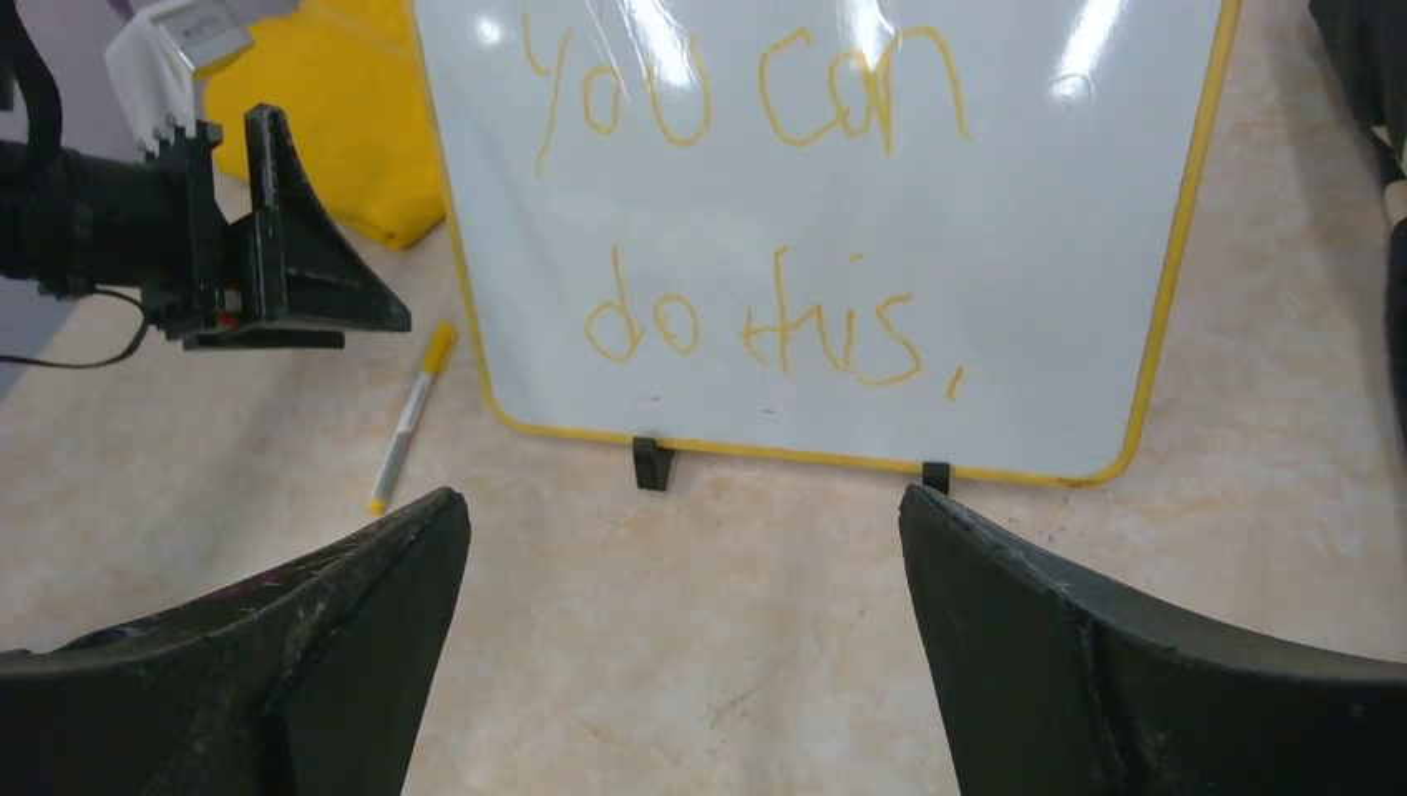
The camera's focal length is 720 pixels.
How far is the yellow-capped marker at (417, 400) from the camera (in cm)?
49.5
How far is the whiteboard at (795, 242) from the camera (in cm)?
34.1
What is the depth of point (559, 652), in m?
0.39
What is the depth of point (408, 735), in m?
0.12
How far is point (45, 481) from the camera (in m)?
0.52
